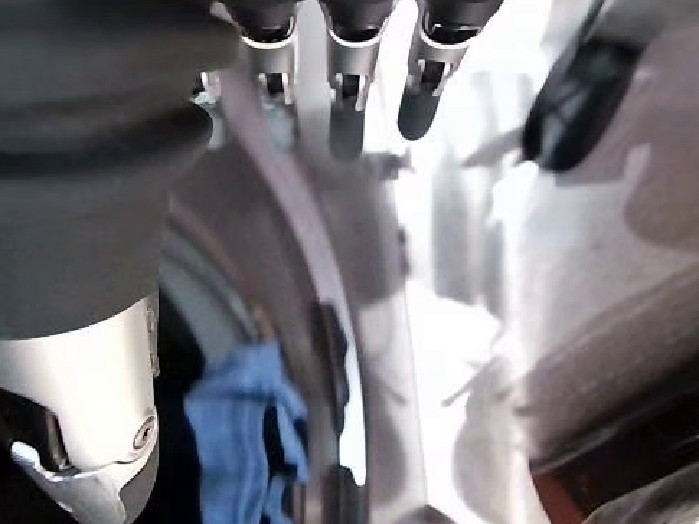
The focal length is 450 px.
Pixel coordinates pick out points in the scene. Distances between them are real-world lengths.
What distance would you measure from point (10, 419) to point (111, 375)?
0.067 feet

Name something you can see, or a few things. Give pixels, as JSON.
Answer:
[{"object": "blue garment", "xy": [238, 442]}]

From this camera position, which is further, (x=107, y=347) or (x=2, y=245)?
(x=107, y=347)

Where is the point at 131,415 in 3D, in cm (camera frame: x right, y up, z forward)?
(-4.4, -3.1, 8.8)

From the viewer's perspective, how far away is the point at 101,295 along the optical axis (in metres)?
0.068

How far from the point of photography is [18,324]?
6.5 centimetres

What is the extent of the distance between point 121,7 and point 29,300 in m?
0.044

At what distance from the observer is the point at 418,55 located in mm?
146

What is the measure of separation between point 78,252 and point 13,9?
0.032m

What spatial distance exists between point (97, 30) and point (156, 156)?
0.017 metres

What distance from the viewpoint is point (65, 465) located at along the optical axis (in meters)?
0.084

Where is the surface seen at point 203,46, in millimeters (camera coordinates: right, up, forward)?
(-18, 27, 56)

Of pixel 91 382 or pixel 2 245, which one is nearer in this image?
pixel 2 245

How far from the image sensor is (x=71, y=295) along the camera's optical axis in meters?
0.065

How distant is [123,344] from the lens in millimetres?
78

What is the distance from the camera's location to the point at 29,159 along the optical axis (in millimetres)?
47

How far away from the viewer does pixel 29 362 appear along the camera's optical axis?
0.070 meters
